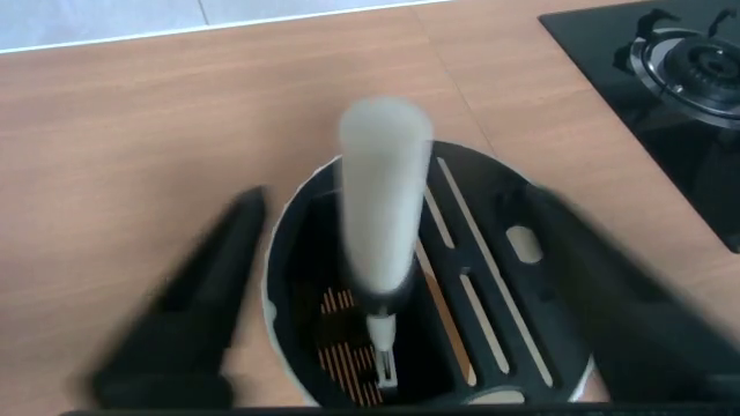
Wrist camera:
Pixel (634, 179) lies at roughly 0.466 meters from the camera.
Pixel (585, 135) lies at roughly 0.494 meters from the camera.
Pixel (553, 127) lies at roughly 0.497 meters from the camera.
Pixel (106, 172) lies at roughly 0.414 meters from the camera.
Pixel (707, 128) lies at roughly 0.468 meters from the camera.
